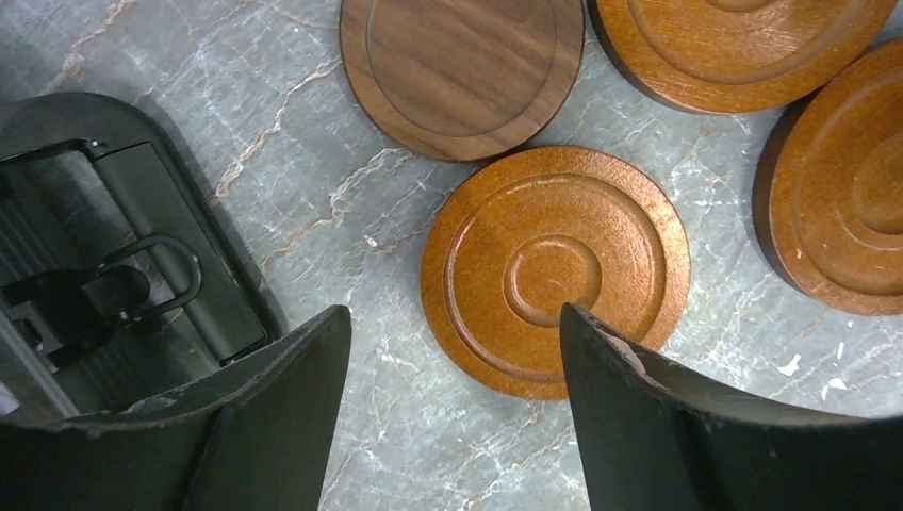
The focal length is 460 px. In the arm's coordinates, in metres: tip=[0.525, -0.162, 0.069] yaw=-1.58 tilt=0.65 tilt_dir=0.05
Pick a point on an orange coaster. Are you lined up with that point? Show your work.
Orange coaster: pixel (556, 233)
Going straight down, the gripper lands at: (457, 279)
Error right in the image ≈ 0.040 m
Error up in the image ≈ 0.019 m
Image right, in the arm's axes = (cos(yaw), sin(yaw)) = (cos(-1.58), sin(-1.58)) = (-0.009, -1.000)
Image up, in the arm's axes = (-sin(yaw), cos(yaw)) = (1.000, -0.009)
Move = error right × image right + error up × image up = 0.040 × (-0.009, -1.000) + 0.019 × (1.000, -0.009) = (0.019, -0.040) m
Target = tip + move = (0.525, -0.162) + (0.019, -0.040) = (0.544, -0.202) m
Length of the move = √(0.019² + (-0.040)²) = 0.044 m
Lined up (within 0.02 m)? 0.044 ≥ 0.02, so no
